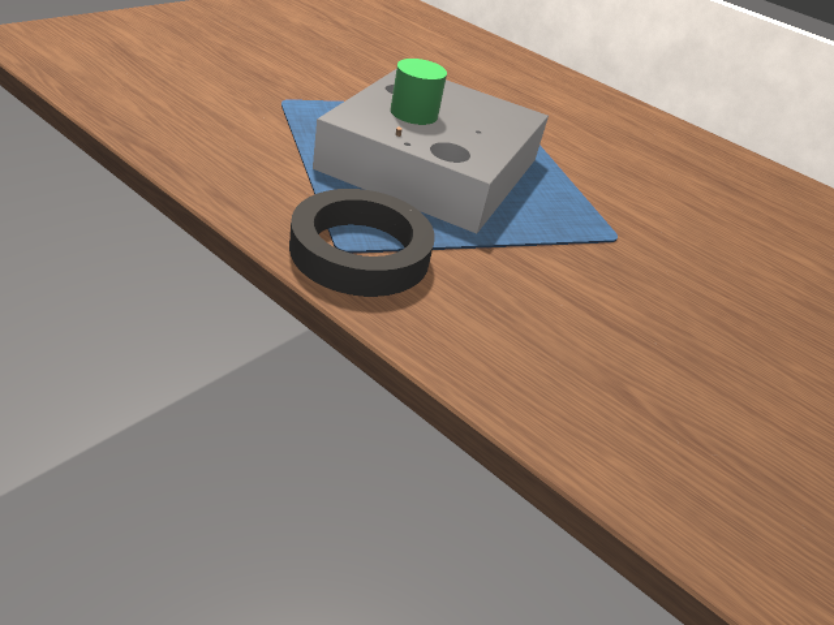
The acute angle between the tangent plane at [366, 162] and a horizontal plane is 90°.
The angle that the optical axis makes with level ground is 39°.
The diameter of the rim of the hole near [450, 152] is 35 mm.
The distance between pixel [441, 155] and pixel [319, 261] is 182 mm.
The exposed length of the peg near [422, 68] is 42 mm.
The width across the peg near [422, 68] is 44 mm.
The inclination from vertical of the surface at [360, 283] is 0°.
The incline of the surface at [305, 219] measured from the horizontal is 0°.
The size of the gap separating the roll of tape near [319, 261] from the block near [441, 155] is 32 mm.
